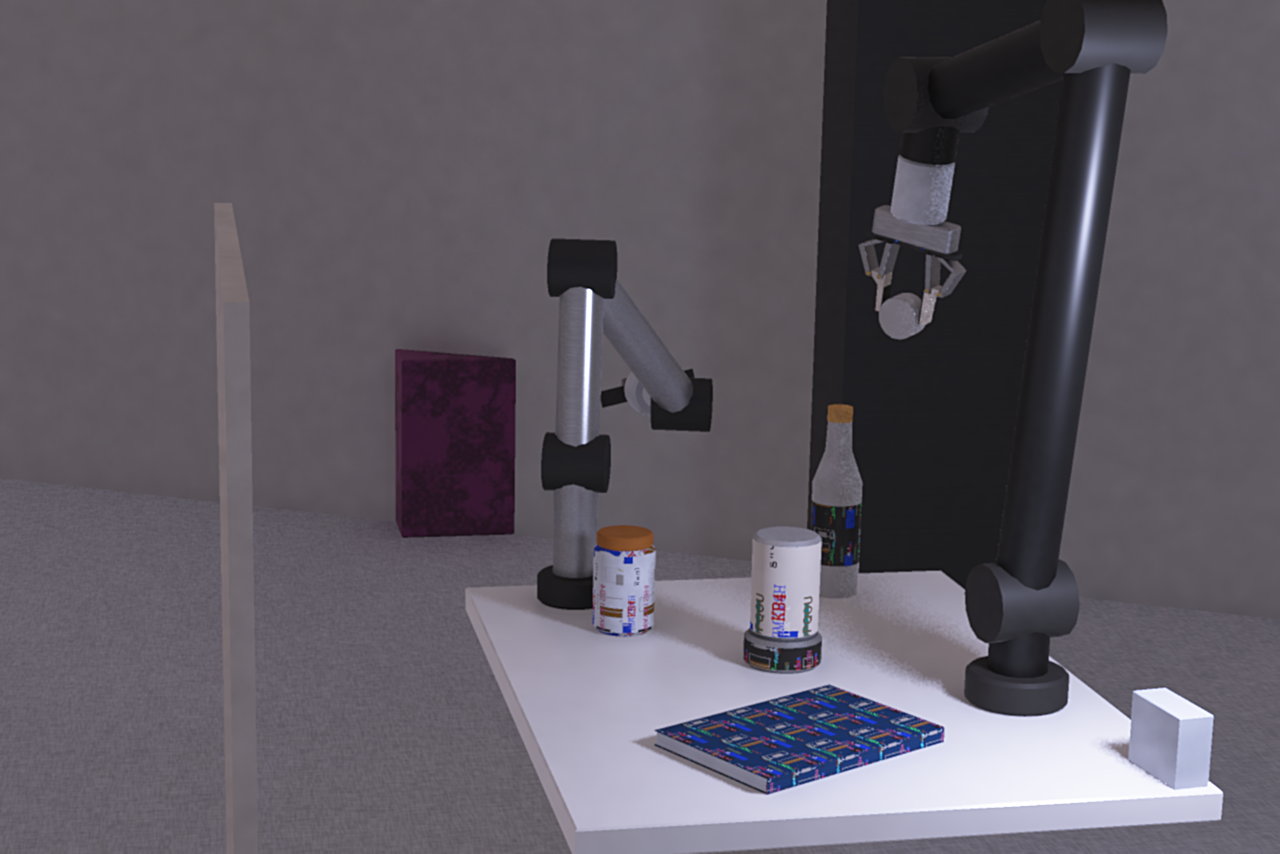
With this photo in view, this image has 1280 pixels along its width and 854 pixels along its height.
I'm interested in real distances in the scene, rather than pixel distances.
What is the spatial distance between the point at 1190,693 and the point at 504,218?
1.991 m

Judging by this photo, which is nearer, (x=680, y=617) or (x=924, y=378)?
(x=680, y=617)

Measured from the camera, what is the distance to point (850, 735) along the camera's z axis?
2.054 meters

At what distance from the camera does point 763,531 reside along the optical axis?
2305 millimetres

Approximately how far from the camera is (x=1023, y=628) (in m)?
2.157

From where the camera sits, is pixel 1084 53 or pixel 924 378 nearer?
pixel 1084 53

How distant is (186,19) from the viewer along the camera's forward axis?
5327 mm

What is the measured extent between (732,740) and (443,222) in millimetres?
3309

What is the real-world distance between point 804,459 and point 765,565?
273.4 centimetres

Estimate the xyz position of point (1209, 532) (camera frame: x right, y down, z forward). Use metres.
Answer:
(1.262, 0.234, 4.712)

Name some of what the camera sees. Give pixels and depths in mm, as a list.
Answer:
- can (785,583): 2269 mm
- jar (624,581): 2387 mm

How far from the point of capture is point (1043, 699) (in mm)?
2162

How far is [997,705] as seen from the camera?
2167 millimetres

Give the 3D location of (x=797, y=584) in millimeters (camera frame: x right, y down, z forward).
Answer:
(168, 168, 2271)

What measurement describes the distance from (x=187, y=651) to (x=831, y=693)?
2410 mm

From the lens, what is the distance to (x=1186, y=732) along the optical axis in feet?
6.439

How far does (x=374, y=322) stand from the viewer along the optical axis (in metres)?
5.306
